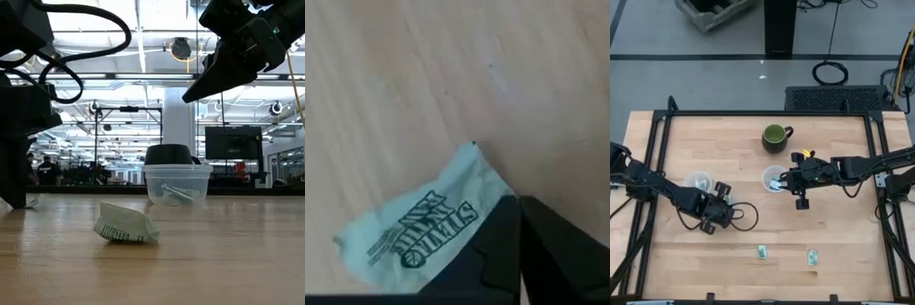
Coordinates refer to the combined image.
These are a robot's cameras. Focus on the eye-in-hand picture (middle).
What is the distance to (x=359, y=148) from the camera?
12.5 centimetres

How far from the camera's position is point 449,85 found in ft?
0.35

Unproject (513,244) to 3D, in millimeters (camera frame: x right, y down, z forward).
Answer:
(11, 18, 75)

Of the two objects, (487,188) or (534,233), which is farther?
(487,188)

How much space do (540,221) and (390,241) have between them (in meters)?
0.05

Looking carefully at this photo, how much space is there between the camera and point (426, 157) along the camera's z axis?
0.12 meters

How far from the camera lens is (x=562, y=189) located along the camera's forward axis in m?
0.10

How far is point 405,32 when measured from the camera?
11.1 cm

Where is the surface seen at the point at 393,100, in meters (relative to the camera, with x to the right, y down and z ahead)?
(-0.019, -0.016, 0.117)

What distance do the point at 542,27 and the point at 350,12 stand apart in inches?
2.37

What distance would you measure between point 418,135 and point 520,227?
4.6 cm

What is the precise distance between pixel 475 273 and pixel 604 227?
4.7 centimetres

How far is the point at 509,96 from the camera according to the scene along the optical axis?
10.1 cm

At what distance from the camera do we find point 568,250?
0.07 metres

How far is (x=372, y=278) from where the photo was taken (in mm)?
127

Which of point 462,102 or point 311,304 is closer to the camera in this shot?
point 311,304

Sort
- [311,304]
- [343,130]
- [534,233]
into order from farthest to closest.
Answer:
[343,130] → [534,233] → [311,304]
